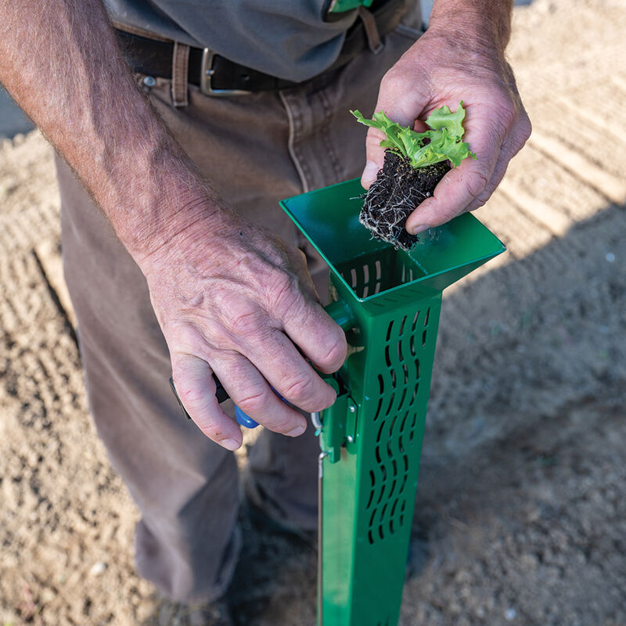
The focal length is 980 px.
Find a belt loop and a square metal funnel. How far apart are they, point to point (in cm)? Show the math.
Belt loop: at (180, 74), depth ≈ 94.5 cm
Square metal funnel: at (380, 257), depth ≈ 86.3 cm
Offset across the image ≈ 26.0 cm
Depth offset = 94.5 − 86.3 = 8.2 cm
Distance = √(offset across the image² + depth offset²) = √(26.0² + 8.2²) = 27.3 cm
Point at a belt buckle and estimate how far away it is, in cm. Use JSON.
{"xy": [209, 75], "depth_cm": 95.0}
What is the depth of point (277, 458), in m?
1.348
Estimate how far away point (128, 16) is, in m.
0.906
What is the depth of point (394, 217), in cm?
79.0
